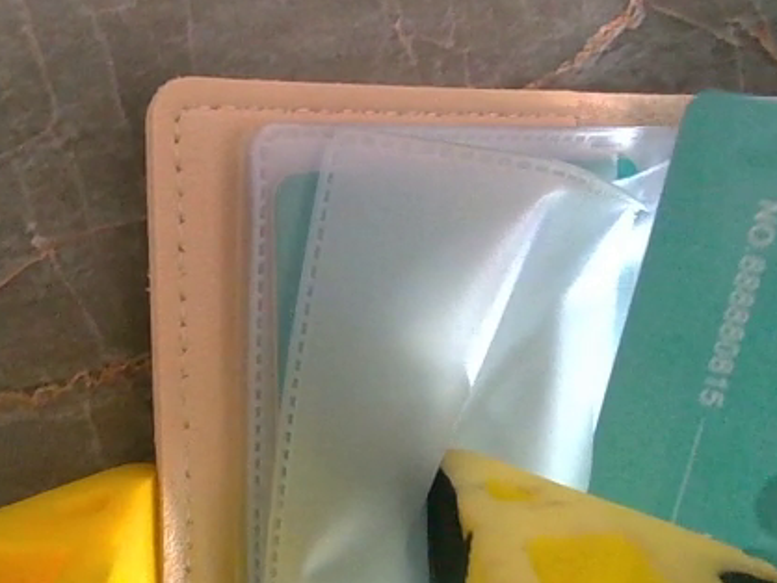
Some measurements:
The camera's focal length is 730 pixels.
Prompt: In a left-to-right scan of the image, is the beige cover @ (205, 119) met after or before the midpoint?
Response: Before.

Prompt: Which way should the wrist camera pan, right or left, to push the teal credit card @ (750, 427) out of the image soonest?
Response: Left.

